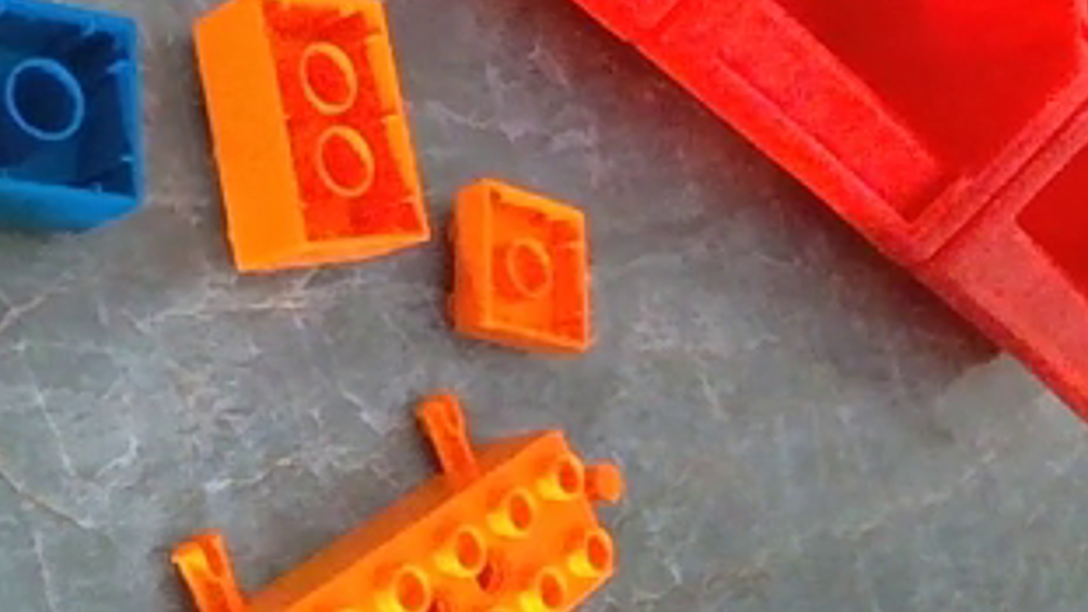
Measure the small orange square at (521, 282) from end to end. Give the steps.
Real size ≈ 3.5 cm
Opposite edges: (521, 190), (521, 347)
Size in pixels = 347 − 190 = 157 px
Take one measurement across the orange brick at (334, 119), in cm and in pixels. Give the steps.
Real size ≈ 3.7 cm
Opposite edges: (216, 140), (402, 108)
Size in pixels = √((402 − 216)² + (140 − 108)²) = 189 px
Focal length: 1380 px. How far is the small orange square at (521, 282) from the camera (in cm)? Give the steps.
Depth = focal length × real size ÷ size in pixels = 1380 × 3.5 ÷ 157 = 30.8 cm
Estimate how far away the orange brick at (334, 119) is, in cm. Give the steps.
Depth = focal length × real size ÷ size in pixels = 1380 × 3.7 ÷ 189 = 27.0 cm
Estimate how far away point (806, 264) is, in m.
0.392
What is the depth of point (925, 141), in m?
0.365
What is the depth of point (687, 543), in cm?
32.5
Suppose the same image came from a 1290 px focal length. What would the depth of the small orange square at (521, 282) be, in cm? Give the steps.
Depth = focal length × real size ÷ size in pixels = 1290 × 3.5 ÷ 157 = 28.8 cm
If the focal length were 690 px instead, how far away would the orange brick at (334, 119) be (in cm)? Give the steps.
Depth = focal length × real size ÷ size in pixels = 690 × 3.7 ÷ 189 = 13.5 cm
